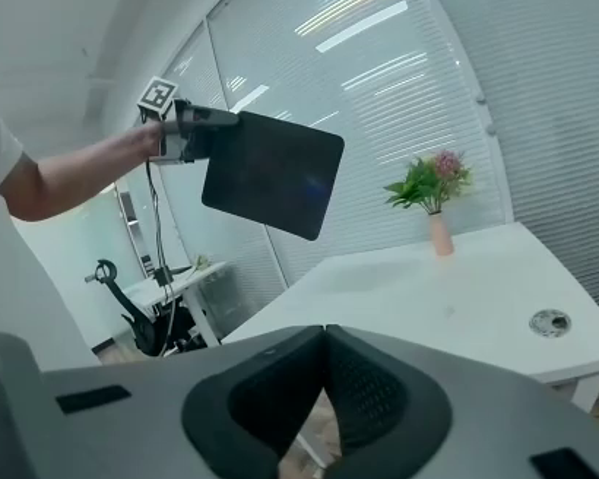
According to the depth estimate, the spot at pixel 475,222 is 637 mm from the camera.
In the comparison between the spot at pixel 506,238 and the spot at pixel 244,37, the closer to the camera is the spot at pixel 506,238.
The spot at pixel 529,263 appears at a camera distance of 341 mm.
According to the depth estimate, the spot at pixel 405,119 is 666 mm from the camera.
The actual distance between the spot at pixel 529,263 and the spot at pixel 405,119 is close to 614 mm.
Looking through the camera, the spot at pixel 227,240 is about 1500 mm away.
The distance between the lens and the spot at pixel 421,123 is 640 mm.
